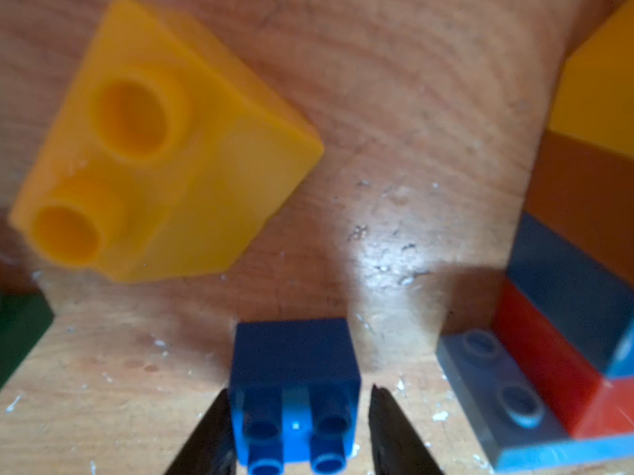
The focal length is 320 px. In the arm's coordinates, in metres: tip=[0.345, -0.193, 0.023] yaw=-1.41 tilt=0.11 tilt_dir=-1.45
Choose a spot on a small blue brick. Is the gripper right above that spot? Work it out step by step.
Small blue brick: pixel (295, 364)
Going straight down, the gripper lands at: (299, 402)
Offset right in the image ≈ -0.001 m
Offset up in the image ≈ 0.024 m
Image right, in the arm's axes = (cos(yaw), sin(yaw)) = (cos(-1.41), sin(-1.41)) = (0.160, -0.987)
Image up, in the arm's axes = (-sin(yaw), cos(yaw)) = (0.987, 0.160)
Move = offset right × image right + offset up × image up = -0.001 × (0.160, -0.987) + 0.024 × (0.987, 0.160) = (0.024, 0.005) m
Target = tip + move = (0.345, -0.193) + (0.024, 0.005) = (0.369, -0.188) m
Length of the move = √(0.024² + 0.005²) = 0.025 m
Lined up (within 0.02 m)? 0.025 ≥ 0.02, so no
